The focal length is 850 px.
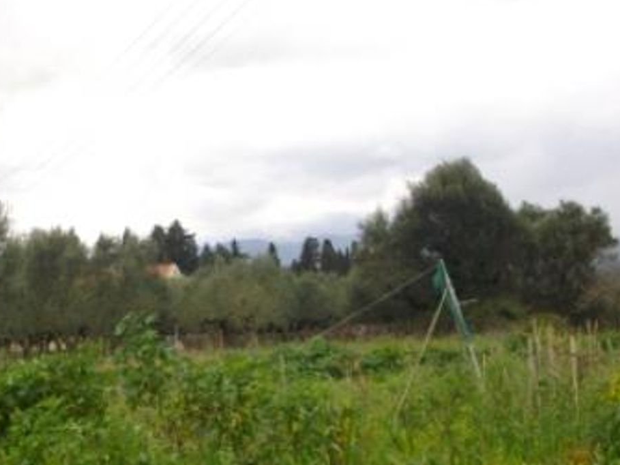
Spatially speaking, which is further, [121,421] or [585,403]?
[585,403]

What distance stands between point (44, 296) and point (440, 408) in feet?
88.2

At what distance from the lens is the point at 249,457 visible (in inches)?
326

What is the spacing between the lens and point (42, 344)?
33093 mm

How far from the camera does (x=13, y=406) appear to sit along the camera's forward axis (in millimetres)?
8837

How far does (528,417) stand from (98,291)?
28.7 meters

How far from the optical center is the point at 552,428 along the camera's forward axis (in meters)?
9.19

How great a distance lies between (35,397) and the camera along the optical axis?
8.91 meters

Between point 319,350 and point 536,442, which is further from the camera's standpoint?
point 319,350

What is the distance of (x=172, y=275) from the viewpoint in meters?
51.9

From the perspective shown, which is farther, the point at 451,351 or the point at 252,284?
the point at 252,284

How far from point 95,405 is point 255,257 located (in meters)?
42.6

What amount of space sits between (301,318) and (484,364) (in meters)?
34.1

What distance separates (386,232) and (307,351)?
67.4 feet

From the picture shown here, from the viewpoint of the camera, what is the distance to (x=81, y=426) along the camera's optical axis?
25.4 feet

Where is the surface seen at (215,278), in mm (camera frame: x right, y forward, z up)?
(-5084, 44918, -2484)

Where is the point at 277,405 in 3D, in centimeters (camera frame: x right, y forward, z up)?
(-35, 895, -184)

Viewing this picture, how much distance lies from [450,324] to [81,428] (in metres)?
29.7

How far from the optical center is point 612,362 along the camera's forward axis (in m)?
12.4

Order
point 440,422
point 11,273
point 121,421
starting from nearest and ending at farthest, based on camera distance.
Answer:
point 121,421 < point 440,422 < point 11,273

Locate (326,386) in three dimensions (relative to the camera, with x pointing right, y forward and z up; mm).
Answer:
(209, 11720, -2127)

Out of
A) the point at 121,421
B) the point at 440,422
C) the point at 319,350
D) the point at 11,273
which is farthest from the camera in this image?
the point at 11,273

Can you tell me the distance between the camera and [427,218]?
4085 cm
